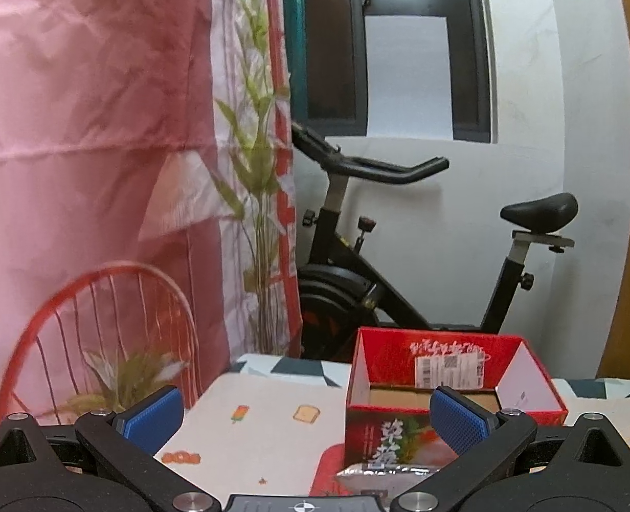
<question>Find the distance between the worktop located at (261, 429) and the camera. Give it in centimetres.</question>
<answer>56.2 centimetres</answer>
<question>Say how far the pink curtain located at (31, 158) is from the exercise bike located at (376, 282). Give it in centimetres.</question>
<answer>99.1 centimetres</answer>
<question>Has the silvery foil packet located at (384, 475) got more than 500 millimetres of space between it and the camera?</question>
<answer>no</answer>
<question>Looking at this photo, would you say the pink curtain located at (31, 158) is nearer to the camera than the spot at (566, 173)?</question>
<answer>yes</answer>
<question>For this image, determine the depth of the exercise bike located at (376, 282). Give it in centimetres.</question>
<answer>114.8 centimetres</answer>
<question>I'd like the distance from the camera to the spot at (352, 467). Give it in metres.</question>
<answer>0.360 metres</answer>
